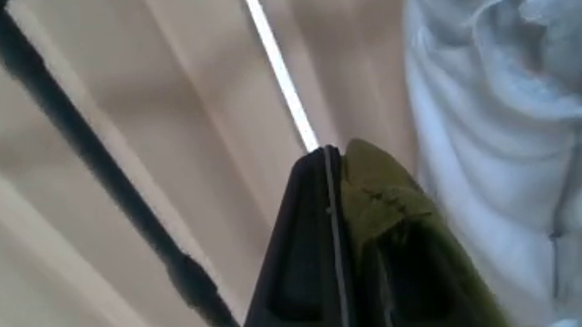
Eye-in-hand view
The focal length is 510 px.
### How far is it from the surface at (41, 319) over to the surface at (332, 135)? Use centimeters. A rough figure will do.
About 54 cm.

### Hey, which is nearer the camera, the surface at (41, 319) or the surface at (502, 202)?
The surface at (502, 202).

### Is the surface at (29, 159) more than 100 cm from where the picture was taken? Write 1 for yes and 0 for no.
0

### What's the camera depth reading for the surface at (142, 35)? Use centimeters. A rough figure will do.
About 53 cm.

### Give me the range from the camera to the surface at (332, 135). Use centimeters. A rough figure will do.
About 62 cm.

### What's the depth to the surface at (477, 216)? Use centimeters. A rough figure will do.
About 52 cm.

